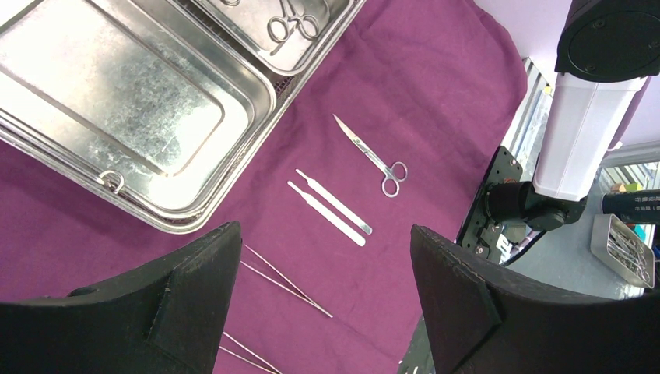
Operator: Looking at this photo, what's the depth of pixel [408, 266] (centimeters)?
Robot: 44.7 cm
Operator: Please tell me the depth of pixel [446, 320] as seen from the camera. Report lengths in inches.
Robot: 4.1 in
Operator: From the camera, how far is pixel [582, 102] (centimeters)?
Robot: 28.8 cm
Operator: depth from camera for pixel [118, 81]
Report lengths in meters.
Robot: 0.303 m
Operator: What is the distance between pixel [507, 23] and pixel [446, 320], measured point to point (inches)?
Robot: 26.6 in
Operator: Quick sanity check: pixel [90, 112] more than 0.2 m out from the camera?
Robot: Yes
